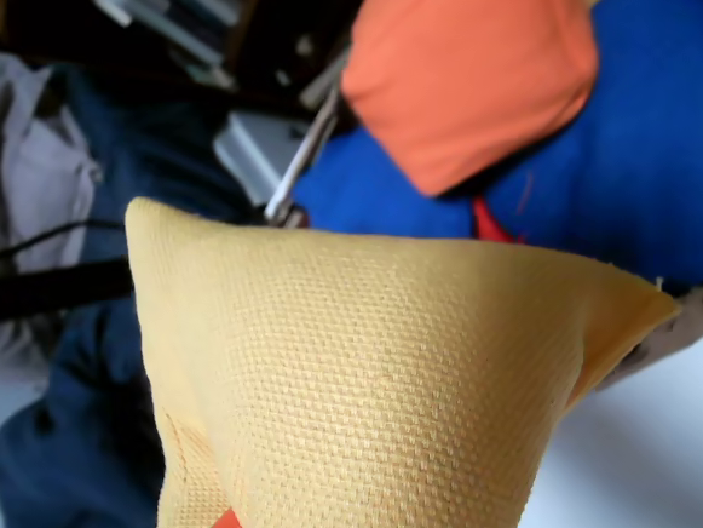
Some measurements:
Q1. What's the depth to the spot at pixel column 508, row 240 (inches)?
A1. About 6.7 in

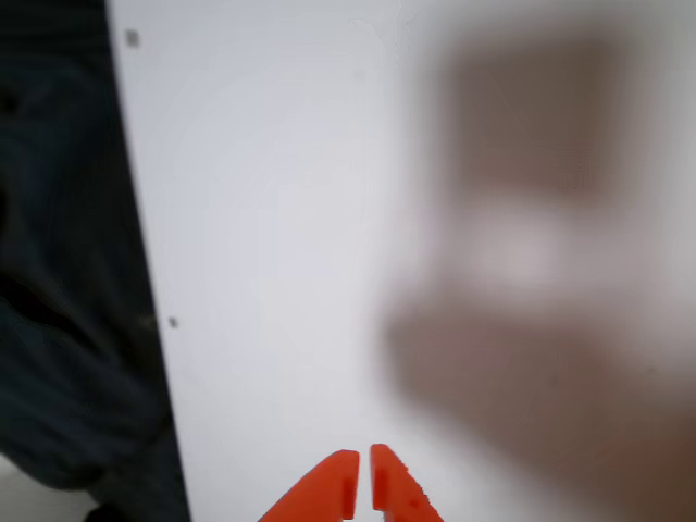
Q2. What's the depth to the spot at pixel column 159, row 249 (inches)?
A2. About 10.2 in

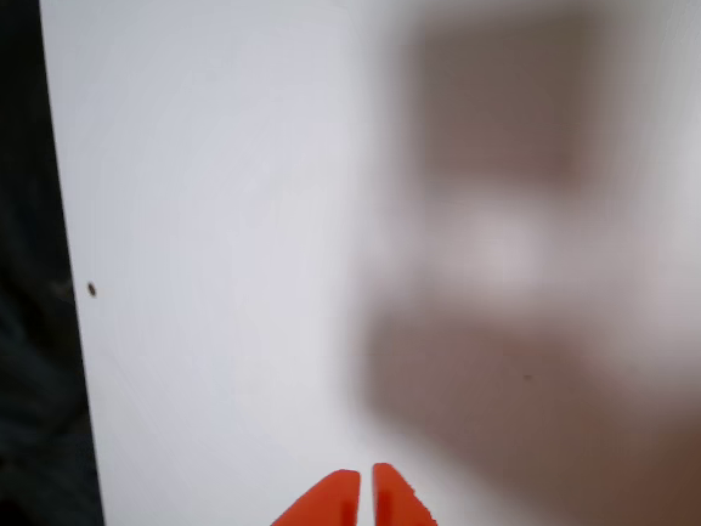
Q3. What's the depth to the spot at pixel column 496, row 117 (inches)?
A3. About 4.2 in

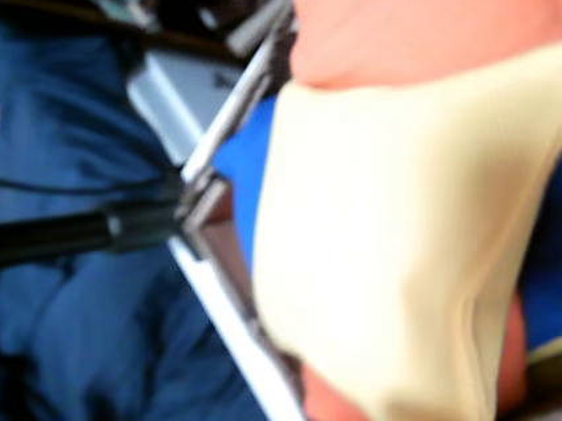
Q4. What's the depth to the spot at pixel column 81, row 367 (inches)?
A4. About 16.2 in

